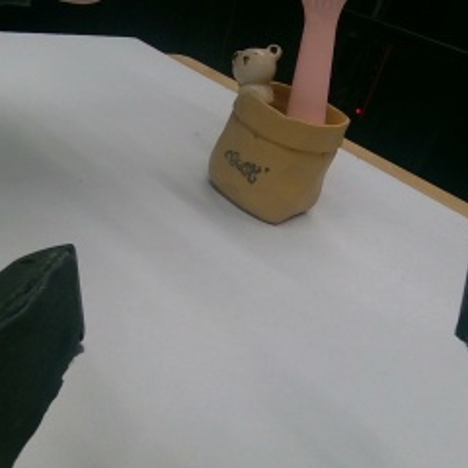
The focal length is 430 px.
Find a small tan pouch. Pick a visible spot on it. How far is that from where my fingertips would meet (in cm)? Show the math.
Where the fingertips would meet: at (268, 258), depth ≈ 11.2 cm
Small tan pouch: at (273, 151), depth ≈ 27.2 cm
Forward = object depth - fingertip depth = 27.2 - 11.2 = 16.0 cm
Right of the fingertips ≈ 1.6 cm
Down from the fingertips ≈ -5.9 cm
Total distance = √(forward² + right² + down²) = √(16.0² + 1.6² + (-5.9)²) = 17.1 cm
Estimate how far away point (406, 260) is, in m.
0.307
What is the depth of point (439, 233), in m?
0.358
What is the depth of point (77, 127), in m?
0.349
